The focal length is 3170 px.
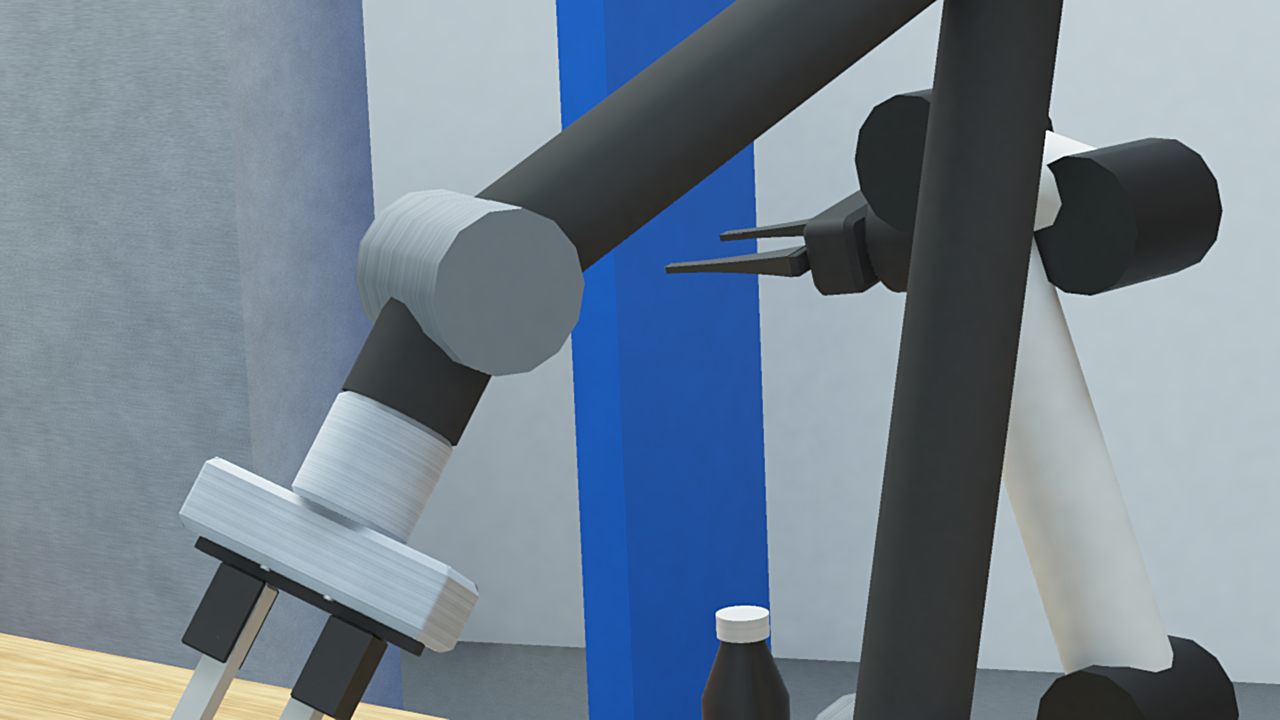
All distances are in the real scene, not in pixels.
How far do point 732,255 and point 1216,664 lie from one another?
264.3cm

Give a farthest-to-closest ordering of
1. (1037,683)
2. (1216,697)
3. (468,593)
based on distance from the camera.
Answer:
(1037,683) > (1216,697) > (468,593)

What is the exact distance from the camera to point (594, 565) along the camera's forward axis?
4.27 meters

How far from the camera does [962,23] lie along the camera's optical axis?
1539mm

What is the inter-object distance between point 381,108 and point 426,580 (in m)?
4.14

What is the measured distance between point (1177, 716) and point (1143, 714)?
28mm

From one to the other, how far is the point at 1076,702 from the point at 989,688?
3.53m

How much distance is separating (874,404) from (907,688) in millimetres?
3751

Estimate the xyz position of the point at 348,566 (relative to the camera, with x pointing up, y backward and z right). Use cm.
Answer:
(-9.1, -139.7, -12.8)

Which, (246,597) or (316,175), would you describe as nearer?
(246,597)

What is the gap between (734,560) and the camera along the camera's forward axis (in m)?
4.44

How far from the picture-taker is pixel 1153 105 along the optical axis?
5.06 meters

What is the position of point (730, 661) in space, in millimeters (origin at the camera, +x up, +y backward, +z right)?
(-171, -1797, 51)

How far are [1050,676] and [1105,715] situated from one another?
11.823 feet

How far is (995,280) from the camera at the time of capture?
1.55 m

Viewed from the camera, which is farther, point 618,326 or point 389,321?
point 618,326

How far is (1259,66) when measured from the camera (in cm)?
499.9

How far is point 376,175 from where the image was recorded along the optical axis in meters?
5.50

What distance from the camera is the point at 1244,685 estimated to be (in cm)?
518.6

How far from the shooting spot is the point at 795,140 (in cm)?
525.8

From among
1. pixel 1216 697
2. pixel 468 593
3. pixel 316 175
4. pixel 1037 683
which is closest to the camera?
pixel 468 593

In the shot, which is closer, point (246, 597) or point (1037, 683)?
point (246, 597)

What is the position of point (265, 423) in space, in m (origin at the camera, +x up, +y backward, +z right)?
(-0.080, -4.022, -0.475)
